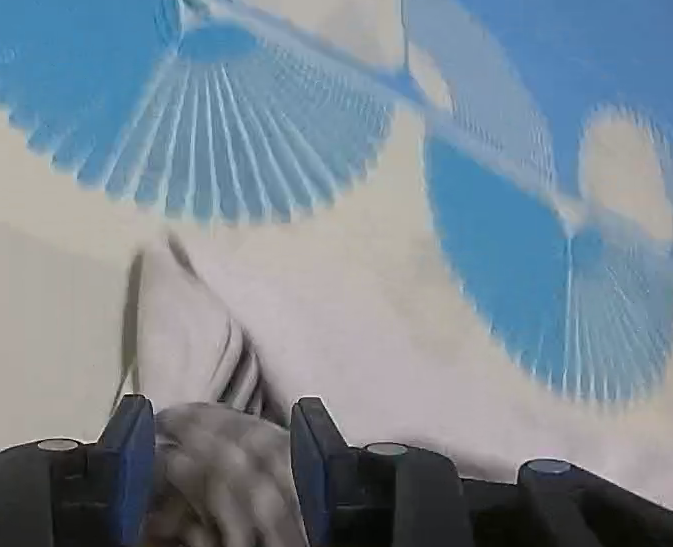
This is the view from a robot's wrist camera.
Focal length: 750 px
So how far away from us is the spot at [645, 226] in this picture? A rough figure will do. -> I'd estimate 0.59 m.
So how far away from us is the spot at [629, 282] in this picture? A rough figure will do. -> I'd estimate 0.55 m.
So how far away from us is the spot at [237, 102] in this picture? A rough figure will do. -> I'd estimate 0.40 m.
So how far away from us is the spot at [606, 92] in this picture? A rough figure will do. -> I'd estimate 0.66 m.
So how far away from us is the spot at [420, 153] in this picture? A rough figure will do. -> I'd estimate 0.47 m.
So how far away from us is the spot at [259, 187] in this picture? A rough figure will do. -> I'd estimate 0.39 m.
